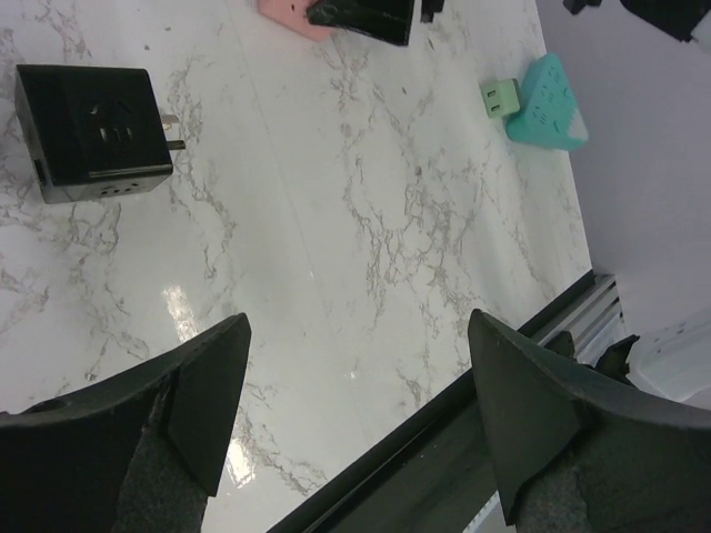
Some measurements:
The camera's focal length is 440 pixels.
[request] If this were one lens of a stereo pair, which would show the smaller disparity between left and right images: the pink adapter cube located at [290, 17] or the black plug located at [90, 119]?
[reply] the pink adapter cube
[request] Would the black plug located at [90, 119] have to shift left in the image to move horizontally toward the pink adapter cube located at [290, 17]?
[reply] no
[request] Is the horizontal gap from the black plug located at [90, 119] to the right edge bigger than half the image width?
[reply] yes
